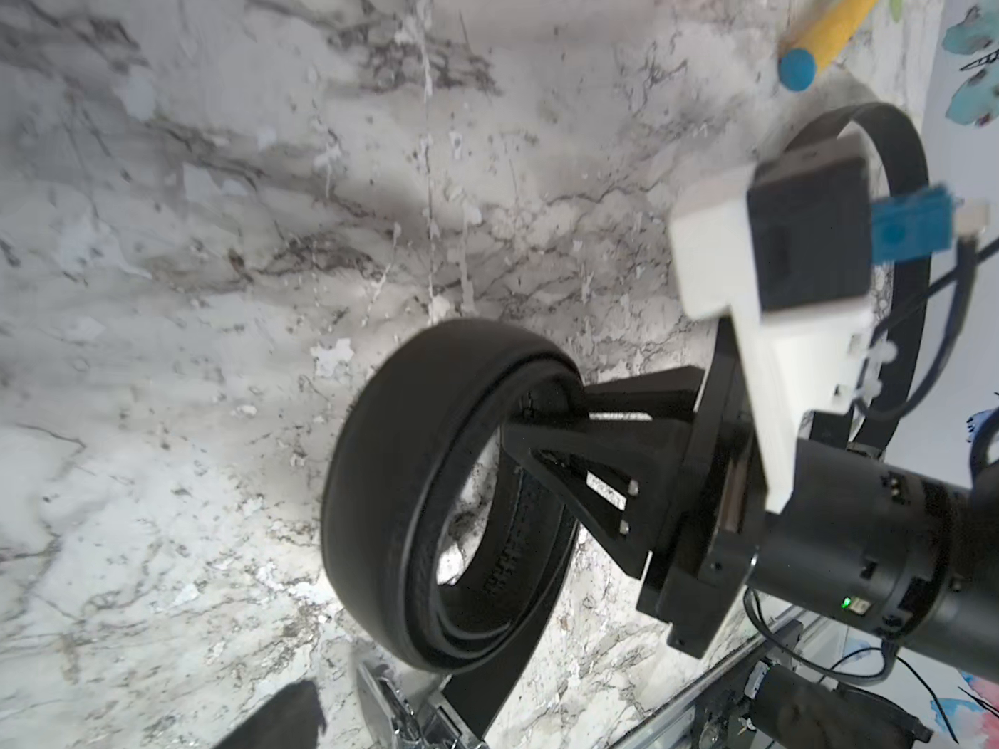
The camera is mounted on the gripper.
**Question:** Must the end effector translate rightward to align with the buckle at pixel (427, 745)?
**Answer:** Nope

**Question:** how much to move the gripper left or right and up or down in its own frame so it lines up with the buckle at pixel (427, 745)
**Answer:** 5.4 centimetres to the left; 12.6 centimetres down

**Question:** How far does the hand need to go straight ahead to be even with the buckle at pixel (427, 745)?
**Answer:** Approx. 7.0 centimetres

